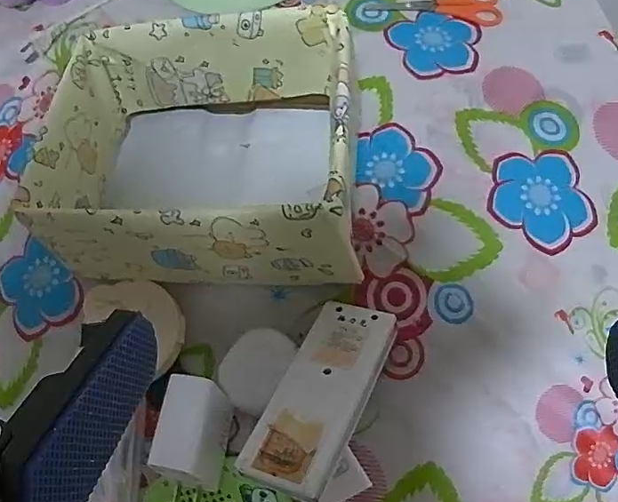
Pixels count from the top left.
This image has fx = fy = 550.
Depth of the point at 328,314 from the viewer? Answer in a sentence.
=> Relative to the camera, the point at 328,314 sits at a depth of 33.4 centimetres.
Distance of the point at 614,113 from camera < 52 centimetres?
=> Yes.
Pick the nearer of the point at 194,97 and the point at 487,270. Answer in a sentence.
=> Looking at the point at 194,97 and the point at 487,270, what sits nearer the lens is the point at 487,270.
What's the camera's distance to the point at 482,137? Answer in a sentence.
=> Looking through the camera, the point at 482,137 is about 39.7 centimetres away.
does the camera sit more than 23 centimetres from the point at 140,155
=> Yes.
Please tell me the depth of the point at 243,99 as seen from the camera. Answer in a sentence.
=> The camera is separated from the point at 243,99 by 40.5 centimetres.
